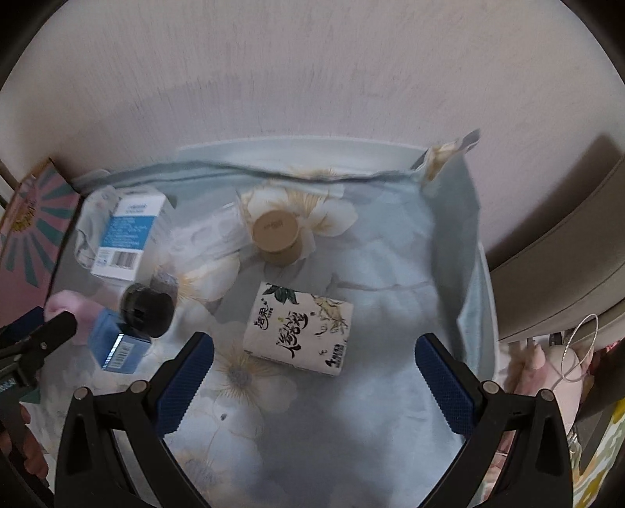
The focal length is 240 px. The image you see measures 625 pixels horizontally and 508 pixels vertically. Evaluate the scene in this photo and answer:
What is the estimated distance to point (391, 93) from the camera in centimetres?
13.8

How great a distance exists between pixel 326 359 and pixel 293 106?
0.591ft

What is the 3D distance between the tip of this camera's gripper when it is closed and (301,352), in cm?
1.8

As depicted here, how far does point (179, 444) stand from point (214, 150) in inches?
10.00

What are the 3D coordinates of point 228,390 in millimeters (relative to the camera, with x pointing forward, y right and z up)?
(137, -54, -85)

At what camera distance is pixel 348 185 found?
0.199 m

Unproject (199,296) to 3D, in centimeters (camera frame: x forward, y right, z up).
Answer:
(16.4, -8.2, -2.5)

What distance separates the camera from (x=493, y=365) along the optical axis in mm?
99

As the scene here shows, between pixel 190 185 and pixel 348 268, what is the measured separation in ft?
0.549

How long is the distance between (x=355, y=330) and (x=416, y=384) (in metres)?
0.058

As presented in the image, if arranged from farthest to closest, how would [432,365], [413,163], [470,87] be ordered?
[413,163]
[470,87]
[432,365]

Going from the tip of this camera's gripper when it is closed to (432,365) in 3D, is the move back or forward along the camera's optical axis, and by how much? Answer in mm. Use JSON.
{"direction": "back", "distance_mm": 44}

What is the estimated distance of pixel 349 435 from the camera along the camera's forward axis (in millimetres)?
124

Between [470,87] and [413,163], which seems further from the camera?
[413,163]

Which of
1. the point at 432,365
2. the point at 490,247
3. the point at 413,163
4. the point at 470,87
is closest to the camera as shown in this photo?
the point at 432,365

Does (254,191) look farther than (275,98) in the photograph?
Yes

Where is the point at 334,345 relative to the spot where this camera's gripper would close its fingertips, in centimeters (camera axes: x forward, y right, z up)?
(0.5, 1.3, -1.2)

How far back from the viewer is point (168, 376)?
0.223ft

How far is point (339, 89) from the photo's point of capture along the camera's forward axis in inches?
5.56

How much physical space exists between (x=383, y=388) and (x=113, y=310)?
0.220 meters

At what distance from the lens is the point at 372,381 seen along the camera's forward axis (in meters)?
0.138

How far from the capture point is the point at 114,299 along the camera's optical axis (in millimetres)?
159

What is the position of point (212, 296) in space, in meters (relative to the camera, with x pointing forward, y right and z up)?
(0.164, -0.071, -0.025)

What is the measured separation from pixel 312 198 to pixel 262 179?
5.1cm

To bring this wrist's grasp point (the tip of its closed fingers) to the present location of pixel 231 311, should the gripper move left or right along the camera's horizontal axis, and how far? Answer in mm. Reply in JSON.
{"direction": "left", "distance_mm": 56}

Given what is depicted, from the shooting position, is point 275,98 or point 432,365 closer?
point 432,365

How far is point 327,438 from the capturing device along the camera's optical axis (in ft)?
0.405
